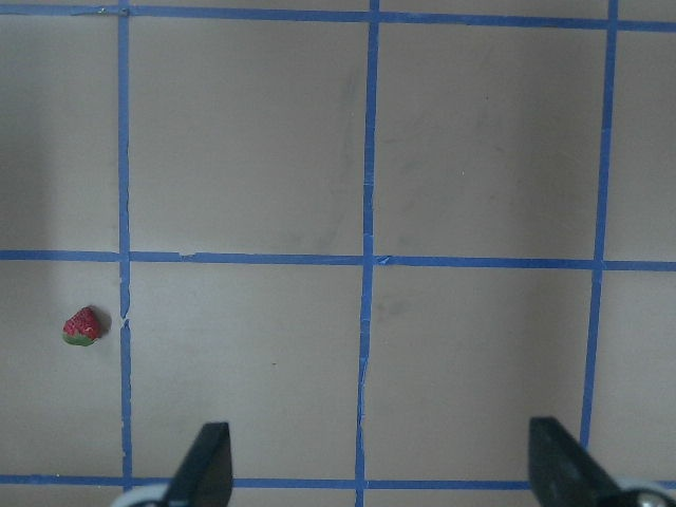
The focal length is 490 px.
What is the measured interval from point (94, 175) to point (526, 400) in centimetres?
49.5

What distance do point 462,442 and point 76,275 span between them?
0.430 m

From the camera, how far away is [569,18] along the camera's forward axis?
48.2 cm

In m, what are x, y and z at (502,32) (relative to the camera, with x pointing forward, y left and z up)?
(0.481, -0.160, 0.220)

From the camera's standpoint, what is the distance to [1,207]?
0.482 m

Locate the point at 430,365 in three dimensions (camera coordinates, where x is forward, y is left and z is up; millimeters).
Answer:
(508, -94, -115)

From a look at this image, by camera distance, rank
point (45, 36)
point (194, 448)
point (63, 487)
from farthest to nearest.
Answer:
point (63, 487) → point (45, 36) → point (194, 448)

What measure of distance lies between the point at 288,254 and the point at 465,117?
22.2 cm

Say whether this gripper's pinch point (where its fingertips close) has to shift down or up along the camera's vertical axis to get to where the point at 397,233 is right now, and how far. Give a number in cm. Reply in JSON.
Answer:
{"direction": "up", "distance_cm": 7.9}

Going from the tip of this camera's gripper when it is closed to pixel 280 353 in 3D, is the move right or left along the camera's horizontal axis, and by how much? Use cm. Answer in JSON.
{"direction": "left", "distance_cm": 7.3}

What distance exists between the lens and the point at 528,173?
494 millimetres

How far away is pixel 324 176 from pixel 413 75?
132 mm

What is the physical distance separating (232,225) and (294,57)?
17.5 centimetres

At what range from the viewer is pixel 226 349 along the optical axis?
50.0 centimetres

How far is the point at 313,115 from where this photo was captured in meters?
0.484

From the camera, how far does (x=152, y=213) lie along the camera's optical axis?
0.487 meters

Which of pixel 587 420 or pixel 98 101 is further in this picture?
pixel 587 420

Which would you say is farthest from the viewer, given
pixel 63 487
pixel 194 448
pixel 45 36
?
pixel 63 487

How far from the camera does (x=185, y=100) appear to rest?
0.479m

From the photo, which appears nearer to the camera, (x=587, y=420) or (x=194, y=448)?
(x=194, y=448)

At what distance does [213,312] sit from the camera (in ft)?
1.630

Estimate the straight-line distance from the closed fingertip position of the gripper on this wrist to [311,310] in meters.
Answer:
0.342

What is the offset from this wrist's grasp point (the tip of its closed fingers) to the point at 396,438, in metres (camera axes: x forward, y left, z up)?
(0.353, -0.048, -0.134)

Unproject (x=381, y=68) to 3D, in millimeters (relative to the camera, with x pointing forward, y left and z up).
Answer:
(481, -42, 184)

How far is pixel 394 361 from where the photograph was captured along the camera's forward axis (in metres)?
0.506

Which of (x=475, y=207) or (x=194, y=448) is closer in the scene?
(x=194, y=448)

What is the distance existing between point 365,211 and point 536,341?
0.730ft
